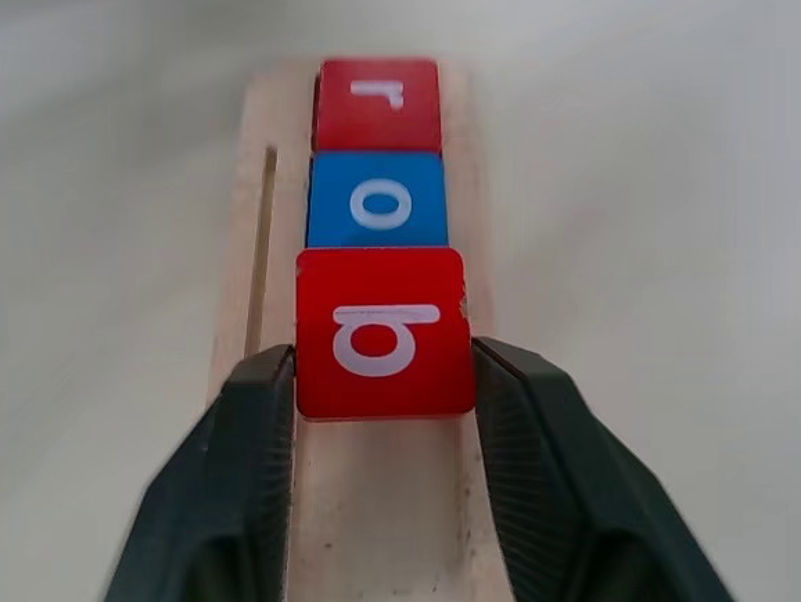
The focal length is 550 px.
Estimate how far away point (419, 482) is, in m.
0.103
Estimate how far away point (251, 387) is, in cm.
7.6
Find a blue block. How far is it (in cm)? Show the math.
Pixel: (373, 200)
Opposite edges: (311, 199), (444, 199)
Span in pixels = 444 − 311 = 133 px
Real span ≈ 2.9 cm
Depth = focal length × real span ÷ span in pixels = 550 × 2.9 ÷ 133 = 12.0 cm
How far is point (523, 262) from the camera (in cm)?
13.0
